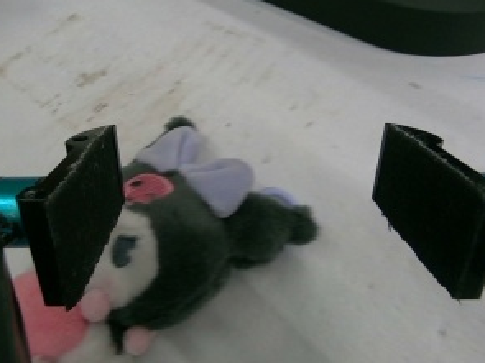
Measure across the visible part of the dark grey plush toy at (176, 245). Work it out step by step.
Physical size: about 7.4 cm
Edges: (101, 321), (251, 171)
Size in the image = sqrt((251 - 101)^2 + (321 - 171)^2) = 212 px
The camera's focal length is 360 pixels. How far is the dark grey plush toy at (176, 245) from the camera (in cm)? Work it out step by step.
Distance from the camera = focal length * physical size / size in the image = 360 * 7.4 / 212 = 12.6 cm
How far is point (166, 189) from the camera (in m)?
0.130
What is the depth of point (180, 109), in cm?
21.3
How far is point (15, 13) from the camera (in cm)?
29.5
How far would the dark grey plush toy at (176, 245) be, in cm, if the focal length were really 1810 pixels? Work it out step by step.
Distance from the camera = focal length * physical size / size in the image = 1810 * 7.4 / 212 = 63.2 cm
